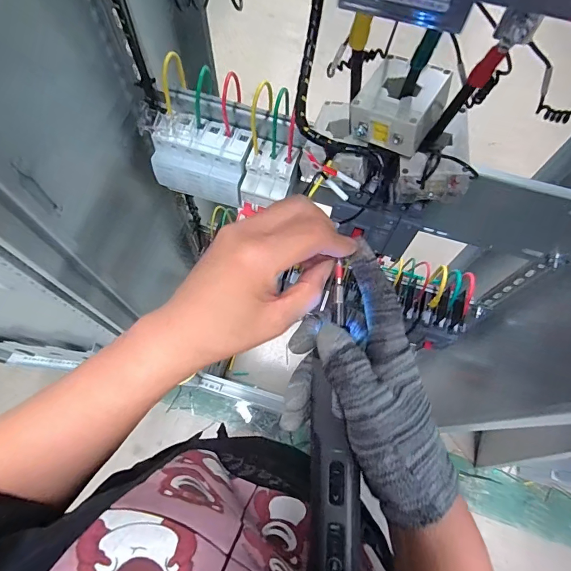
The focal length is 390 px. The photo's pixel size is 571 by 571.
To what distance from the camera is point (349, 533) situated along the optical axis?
238 millimetres

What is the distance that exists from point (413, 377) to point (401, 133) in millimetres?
205

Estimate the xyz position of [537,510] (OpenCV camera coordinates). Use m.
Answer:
(0.764, 0.681, 1.189)

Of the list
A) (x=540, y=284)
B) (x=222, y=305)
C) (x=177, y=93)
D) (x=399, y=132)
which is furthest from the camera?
(x=540, y=284)

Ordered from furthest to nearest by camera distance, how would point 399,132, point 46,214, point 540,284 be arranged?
point 540,284
point 46,214
point 399,132

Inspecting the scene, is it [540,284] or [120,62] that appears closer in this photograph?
[120,62]

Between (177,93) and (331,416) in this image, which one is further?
(177,93)

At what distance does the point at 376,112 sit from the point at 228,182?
0.199m

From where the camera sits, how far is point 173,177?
0.479 meters

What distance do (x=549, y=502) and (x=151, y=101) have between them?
1.491 metres

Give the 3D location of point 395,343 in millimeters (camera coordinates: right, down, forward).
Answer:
(68, 36, 242)

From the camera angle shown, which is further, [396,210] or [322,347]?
[396,210]

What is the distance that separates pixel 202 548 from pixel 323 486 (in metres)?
0.083

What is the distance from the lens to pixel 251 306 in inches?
9.19

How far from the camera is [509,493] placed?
3.975 ft

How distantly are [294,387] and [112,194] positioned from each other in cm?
38.9

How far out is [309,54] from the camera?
317 millimetres

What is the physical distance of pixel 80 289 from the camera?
0.461 m

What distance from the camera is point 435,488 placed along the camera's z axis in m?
0.220

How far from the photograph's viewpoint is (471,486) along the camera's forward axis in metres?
1.223

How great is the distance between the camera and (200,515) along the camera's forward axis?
21.0cm

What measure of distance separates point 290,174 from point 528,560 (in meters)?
1.566

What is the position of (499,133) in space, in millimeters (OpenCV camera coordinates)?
(829, -590, 1519)
